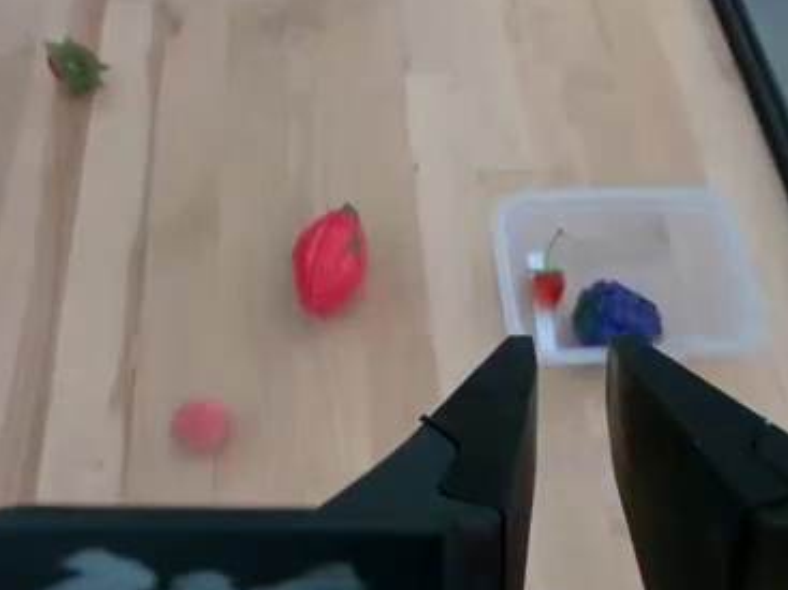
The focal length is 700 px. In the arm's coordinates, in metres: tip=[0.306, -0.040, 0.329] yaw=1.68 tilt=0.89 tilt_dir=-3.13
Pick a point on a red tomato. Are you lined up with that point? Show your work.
Red tomato: pixel (329, 249)
Where the gripper would land if lowered vertically: (446, 570)
Error right in the image: about -0.086 m
Error up in the image: about 0.180 m
Image right, in the arm's axes = (cos(yaw), sin(yaw)) = (cos(1.68), sin(1.68)) = (-0.109, 0.994)
Image up, in the arm's axes = (-sin(yaw), cos(yaw)) = (-0.994, -0.109)
Move = error right * image right + error up * image up = -0.086 * (-0.109, 0.994) + 0.180 * (-0.994, -0.109) = (-0.170, -0.105) m
Target = tip + move = (0.306, -0.040) + (-0.170, -0.105) = (0.136, -0.145) m
Distance to move = sqrt((-0.170)^2 + (-0.105)^2) = 0.200 m
Lined up (within 0.02 m)? 0.200 >= 0.02, so no
